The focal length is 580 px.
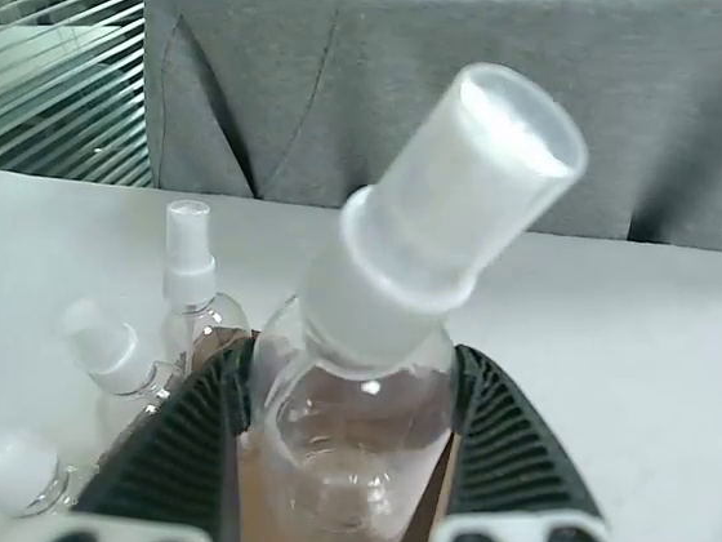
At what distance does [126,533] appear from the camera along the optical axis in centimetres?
7.2

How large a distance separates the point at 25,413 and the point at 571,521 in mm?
387

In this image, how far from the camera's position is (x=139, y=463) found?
88mm

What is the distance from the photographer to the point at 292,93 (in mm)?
415

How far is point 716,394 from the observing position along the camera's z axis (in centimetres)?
32.7

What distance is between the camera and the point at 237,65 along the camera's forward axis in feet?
1.374

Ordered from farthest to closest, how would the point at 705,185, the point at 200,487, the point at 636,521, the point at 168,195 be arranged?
the point at 168,195 → the point at 705,185 → the point at 636,521 → the point at 200,487

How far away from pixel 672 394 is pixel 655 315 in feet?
0.197

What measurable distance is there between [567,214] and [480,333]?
0.117 m

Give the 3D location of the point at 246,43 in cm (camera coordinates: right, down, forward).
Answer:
(-7.9, -15.8, 40.1)

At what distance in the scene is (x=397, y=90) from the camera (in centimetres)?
38.1

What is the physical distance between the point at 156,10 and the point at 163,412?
0.401 m

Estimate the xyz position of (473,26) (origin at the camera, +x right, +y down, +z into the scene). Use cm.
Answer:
(6.5, -14.1, 33.8)

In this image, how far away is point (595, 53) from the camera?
1.120 ft

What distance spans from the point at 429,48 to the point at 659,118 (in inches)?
5.71

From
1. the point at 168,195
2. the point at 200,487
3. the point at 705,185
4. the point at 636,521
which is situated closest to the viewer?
the point at 200,487

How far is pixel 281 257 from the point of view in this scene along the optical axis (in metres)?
0.460

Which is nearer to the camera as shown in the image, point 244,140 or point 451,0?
point 451,0

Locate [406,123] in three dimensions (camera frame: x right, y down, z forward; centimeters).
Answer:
(3.1, -10.0, 39.7)

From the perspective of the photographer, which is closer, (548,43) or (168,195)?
(548,43)

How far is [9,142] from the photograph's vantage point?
0.817 meters

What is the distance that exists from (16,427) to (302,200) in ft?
0.881

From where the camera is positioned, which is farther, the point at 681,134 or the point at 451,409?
the point at 681,134
